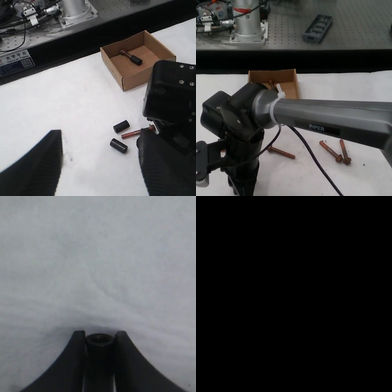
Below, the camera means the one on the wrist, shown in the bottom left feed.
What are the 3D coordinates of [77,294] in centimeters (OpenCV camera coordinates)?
(-1.4, 0.0, 12.9)

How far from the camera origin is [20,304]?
129 mm

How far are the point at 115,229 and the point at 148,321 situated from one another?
0.063 meters

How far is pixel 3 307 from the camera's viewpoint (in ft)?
0.425

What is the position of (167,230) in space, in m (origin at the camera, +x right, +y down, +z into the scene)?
(0.043, -0.039, 0.122)

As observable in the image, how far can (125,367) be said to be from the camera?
0.266 ft

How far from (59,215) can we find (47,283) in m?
0.043

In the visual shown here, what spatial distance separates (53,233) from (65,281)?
0.030 meters

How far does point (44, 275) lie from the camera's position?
12.6 centimetres

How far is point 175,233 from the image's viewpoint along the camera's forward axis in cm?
12.3

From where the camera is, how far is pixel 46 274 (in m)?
0.126

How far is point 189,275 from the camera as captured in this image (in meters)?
0.128

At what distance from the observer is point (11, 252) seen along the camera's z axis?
0.403ft

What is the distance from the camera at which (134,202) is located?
11.8cm

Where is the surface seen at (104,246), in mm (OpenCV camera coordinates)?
(4, -30, 123)

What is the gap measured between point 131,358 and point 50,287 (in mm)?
69

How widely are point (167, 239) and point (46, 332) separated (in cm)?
9.7

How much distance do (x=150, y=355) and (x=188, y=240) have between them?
0.260ft
